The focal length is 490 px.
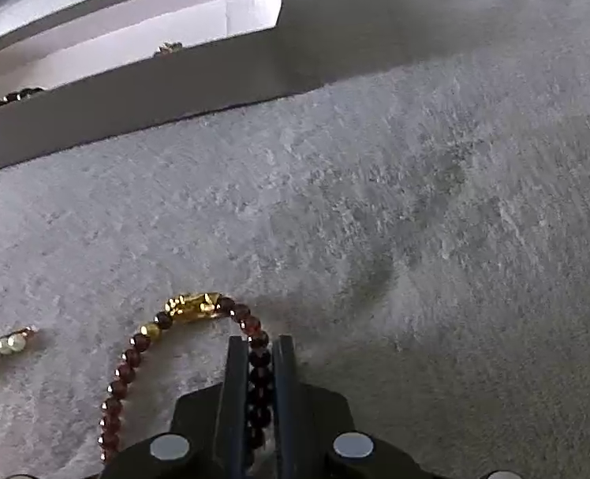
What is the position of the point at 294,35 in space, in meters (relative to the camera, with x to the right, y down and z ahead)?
(0.001, -0.128, 0.288)

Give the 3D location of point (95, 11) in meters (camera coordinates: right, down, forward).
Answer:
(-0.167, -0.196, 0.357)

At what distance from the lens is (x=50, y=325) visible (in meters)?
0.153

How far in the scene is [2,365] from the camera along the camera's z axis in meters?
0.143

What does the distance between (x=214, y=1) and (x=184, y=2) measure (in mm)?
26

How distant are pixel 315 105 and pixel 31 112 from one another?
0.145 metres

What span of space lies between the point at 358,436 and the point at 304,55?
22.6cm

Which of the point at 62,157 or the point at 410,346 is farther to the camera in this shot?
the point at 62,157

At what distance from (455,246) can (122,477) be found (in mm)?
117

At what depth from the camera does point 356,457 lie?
77 millimetres

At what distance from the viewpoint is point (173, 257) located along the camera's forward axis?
0.546 ft

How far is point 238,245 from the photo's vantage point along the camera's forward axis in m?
0.165

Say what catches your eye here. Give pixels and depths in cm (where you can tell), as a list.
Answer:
- blanket [536,232]: 14.5 cm
- box [135,106]: 22.6 cm
- garnet bracelet [135,358]

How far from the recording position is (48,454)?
0.117m

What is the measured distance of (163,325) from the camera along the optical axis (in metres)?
0.142

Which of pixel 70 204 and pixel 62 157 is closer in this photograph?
pixel 70 204

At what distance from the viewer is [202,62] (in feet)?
0.700

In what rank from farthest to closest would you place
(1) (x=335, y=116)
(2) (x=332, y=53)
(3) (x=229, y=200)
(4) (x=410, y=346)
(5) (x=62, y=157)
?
(2) (x=332, y=53)
(5) (x=62, y=157)
(1) (x=335, y=116)
(3) (x=229, y=200)
(4) (x=410, y=346)
